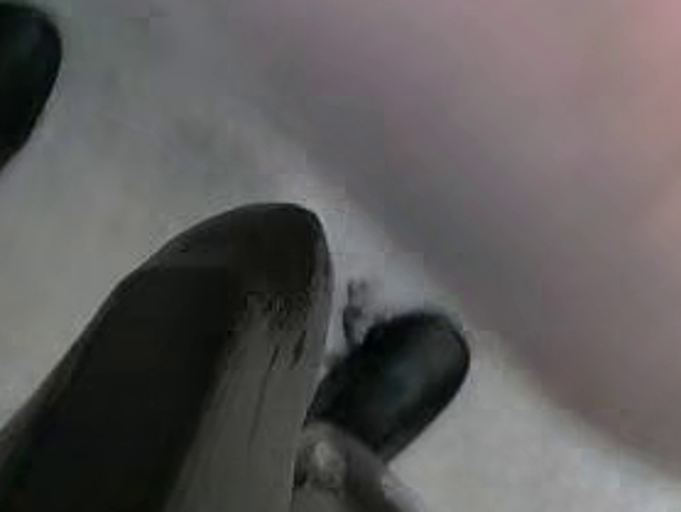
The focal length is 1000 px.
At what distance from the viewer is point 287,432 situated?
83 millimetres

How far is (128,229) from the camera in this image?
68.4cm

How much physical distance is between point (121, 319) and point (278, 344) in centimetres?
1.2

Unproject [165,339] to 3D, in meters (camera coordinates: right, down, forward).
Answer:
(-0.012, 0.006, 0.072)

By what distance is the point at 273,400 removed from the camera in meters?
0.08

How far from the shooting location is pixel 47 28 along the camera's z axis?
26.12 inches

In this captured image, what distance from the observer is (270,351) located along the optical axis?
0.258ft

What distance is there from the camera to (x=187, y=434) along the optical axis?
6.5cm

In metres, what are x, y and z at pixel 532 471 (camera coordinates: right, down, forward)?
(0.130, 0.145, 0.665)

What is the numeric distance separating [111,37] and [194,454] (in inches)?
25.46

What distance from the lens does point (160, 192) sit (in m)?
0.68

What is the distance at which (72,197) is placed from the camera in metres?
0.69

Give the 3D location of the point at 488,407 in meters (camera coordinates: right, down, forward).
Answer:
(0.100, 0.101, 0.664)

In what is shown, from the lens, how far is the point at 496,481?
2.197ft
